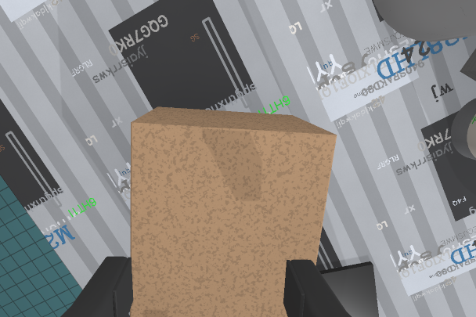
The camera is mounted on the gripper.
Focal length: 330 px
### Along the approach vector, what's the offset from the TCP to the box at [222, 217]? Roughly is fine.
Approximately 26 millimeters.

### How much farther forward along the gripper's axis is pixel [196, 215] than the fingertips? Roughly is fine.
Approximately 26 millimeters.

### Where's pixel [309, 244] relative to the claw, left or right?
Right.

### Sideways adjustment for pixel [205, 55]? Roughly is fine.
3 millimeters to the left.

### Along the approach axis only, how far from the fingertips to pixel [205, 55]? Roughly is fine.
Approximately 108 millimeters.

### Gripper aimed at the box at [222, 217], within 40 millimeters?
Yes.

